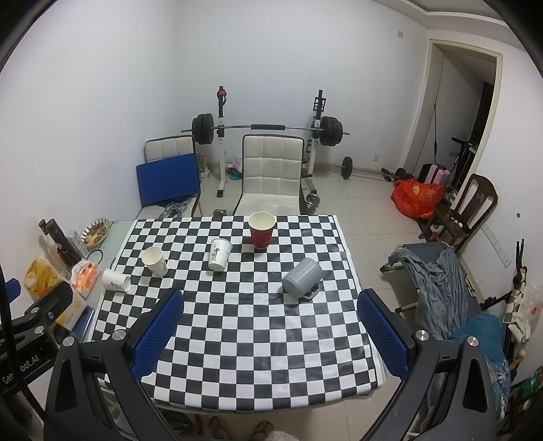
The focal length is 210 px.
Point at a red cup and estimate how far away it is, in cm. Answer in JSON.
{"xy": [261, 230], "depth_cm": 65.3}
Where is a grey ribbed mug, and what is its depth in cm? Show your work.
Pixel: (301, 278)
Endpoints: (289, 295), (320, 267)
Apparent span = sqrt((320 - 289)^2 + (295 - 267)^2) = 42 px
True span: about 12.3 cm
Depth = focal length * true span / apparent span = 210 * 12.3 / 42 = 61.5 cm
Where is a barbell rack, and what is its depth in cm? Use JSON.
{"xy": [267, 127], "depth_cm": 185.5}
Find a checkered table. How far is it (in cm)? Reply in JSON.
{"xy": [257, 325], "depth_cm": 52.9}
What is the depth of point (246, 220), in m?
0.823
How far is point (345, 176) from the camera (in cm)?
249.2
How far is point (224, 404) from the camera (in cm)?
36.3
